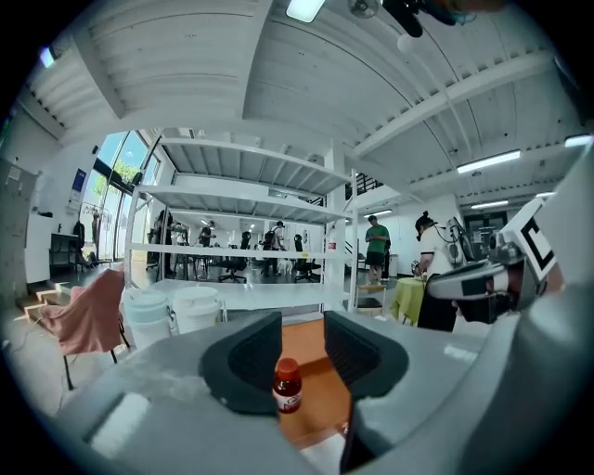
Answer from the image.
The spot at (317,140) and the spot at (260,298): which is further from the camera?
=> the spot at (317,140)
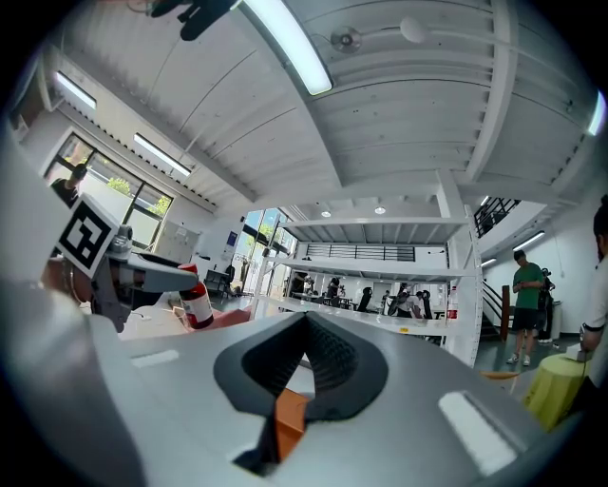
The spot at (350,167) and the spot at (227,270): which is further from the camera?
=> the spot at (227,270)
